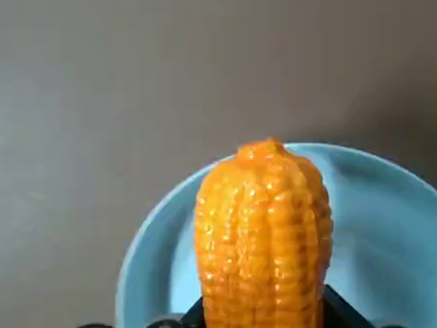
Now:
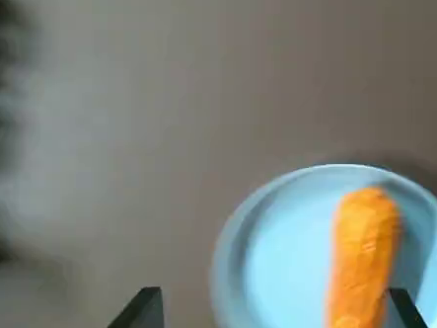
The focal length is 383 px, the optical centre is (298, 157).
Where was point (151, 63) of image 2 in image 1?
[32, 33]
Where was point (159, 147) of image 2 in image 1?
[57, 147]
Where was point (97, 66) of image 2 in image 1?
out of view
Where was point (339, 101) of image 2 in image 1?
[289, 60]
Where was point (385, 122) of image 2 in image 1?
[354, 83]
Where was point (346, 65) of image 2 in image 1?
[294, 10]
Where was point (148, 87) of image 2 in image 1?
[32, 66]
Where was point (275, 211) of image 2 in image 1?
hidden
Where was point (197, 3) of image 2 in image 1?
out of view
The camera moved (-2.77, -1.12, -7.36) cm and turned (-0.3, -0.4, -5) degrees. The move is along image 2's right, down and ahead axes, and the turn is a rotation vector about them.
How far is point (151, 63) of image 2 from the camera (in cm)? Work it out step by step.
Same point in image 1: (32, 33)
Lens distortion: small
Without the rotation = (32, 33) rotated by (0.3, 0.4, 5) degrees = (47, 9)
Shift in x = 47 − 151 = -104 px
Pixels from centre = 47 − 298 = -251 px
Depth = (focal length × move right − pixels from centre × move ahead) / shift = (383 × (-2.77) − (-251) × (-7.36)) / (-104) = (-1060.91 − 1847.36) / (-104) = -2908.27 / (-104) = 28.0 cm
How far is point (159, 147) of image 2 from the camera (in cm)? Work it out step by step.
Same point in image 1: (57, 147)
Lens distortion: small
Without the rotation = (57, 147) rotated by (0.3, 0.4, 5) degrees = (63, 124)
Shift in x = 63 − 159 = -96 px
Pixels from centre = 63 − 298 = -235 px
Depth = (focal length × move right − pixels from centre × move ahead) / shift = (383 × (-2.77) − (-235) × (-7.36)) / (-96) = (-1060.91 − 1729.6) / (-96) = -2790.51 / (-96) = 29.1 cm
